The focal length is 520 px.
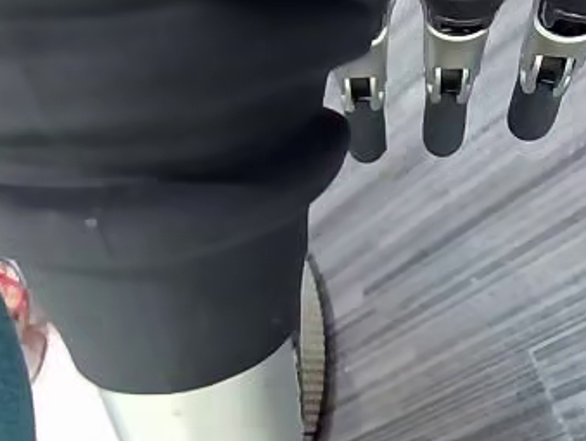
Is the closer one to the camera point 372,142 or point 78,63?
point 78,63

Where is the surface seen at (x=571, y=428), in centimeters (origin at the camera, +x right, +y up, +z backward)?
(29.7, -22.2, -51.3)

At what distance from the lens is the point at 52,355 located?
772 mm

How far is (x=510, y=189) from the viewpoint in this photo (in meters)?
0.663

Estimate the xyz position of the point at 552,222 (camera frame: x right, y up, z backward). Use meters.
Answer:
(0.319, -0.001, -0.609)

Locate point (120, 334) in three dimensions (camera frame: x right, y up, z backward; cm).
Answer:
(-2.0, -1.4, -6.5)

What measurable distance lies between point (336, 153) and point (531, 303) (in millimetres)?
607

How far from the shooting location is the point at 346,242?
840 millimetres

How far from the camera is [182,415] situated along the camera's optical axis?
0.070 metres

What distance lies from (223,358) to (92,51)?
3.8 cm

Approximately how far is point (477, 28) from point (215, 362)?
0.114 m

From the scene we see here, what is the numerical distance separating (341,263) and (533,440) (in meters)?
0.392

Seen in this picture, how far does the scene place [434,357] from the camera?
662 millimetres

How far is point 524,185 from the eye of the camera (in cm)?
64.9

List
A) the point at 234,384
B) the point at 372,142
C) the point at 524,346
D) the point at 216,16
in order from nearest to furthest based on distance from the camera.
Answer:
the point at 216,16
the point at 234,384
the point at 372,142
the point at 524,346

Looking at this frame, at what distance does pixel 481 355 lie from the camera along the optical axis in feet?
2.016

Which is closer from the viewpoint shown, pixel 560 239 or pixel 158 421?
pixel 158 421

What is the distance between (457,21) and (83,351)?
11.0cm

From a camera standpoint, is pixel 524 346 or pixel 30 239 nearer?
pixel 30 239

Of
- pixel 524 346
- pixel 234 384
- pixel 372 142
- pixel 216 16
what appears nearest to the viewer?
pixel 216 16

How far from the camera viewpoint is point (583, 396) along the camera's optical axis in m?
0.514

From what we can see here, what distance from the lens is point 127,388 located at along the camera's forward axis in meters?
0.069

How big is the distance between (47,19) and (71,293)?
30 millimetres
